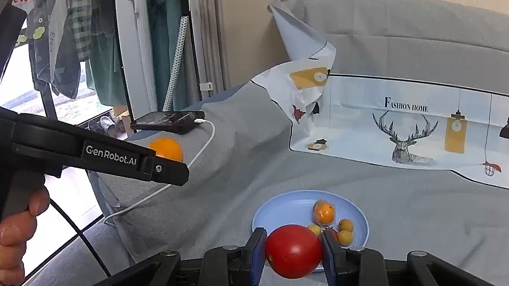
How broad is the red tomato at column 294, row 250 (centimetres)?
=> 2.6 cm.
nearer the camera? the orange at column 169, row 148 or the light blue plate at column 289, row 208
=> The orange.
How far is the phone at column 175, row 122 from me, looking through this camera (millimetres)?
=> 476 mm.
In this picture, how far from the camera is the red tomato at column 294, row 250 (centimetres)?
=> 12.3 cm.
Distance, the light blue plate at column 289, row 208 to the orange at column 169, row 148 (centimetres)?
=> 34.2 cm.
